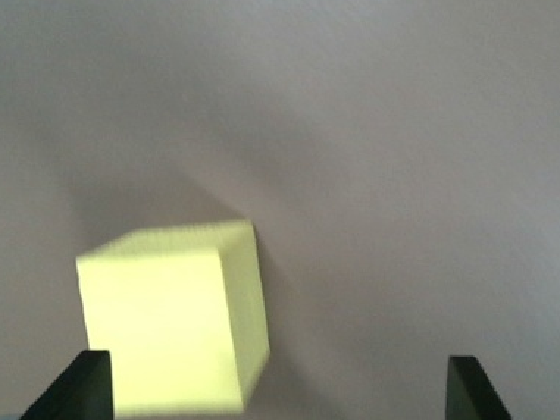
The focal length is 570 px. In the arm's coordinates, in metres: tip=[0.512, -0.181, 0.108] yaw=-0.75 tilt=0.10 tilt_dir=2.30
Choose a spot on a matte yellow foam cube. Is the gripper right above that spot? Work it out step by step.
Matte yellow foam cube: at (172, 295)
Going straight down, the gripper lands at: (318, 279)
Gap right in the image ≈ -0.051 m
Gap up in the image ≈ 0.010 m (as if seen from straight overhead; perspective puts the point's pixel below the landing spot)
Image right, in the arm's axes = (cos(yaw), sin(yaw)) = (cos(-0.75), sin(-0.75)) = (0.732, -0.682)
Image up, in the arm's axes = (-sin(yaw), cos(yaw)) = (0.682, 0.732)
Move = gap right × image right + gap up × image up = -0.051 × (0.732, -0.682) + 0.010 × (0.682, 0.732) = (-0.031, 0.042) m
Goal = tip + move = (0.512, -0.181) + (-0.031, 0.042) = (0.481, -0.139) m
Length of the move = √((-0.031)² + 0.042²) = 0.052 m
Lined up (within 0.02 m)? 0.052 ≥ 0.02, so no
